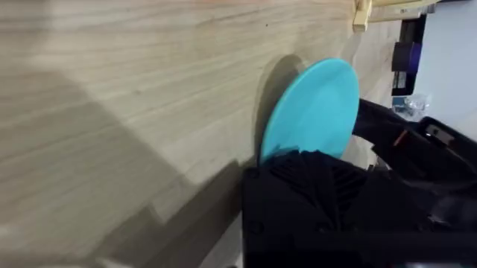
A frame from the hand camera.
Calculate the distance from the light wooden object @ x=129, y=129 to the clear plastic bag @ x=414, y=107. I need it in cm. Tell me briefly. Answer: About 277.6cm.
